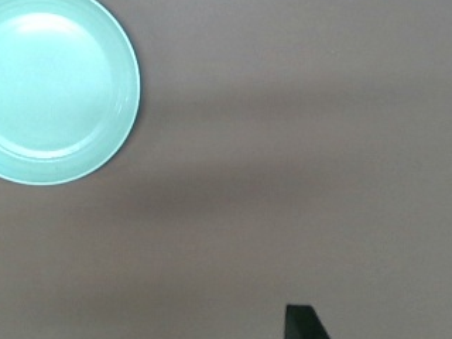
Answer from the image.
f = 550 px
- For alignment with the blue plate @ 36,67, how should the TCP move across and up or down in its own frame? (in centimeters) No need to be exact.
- In the gripper's frame, pointing the fingers straight at the blue plate @ 36,67 calls for a shift of 11 centimeters left and 7 centimeters up.
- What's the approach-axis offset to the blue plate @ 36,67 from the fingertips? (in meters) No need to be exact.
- Close to 0.39 meters.
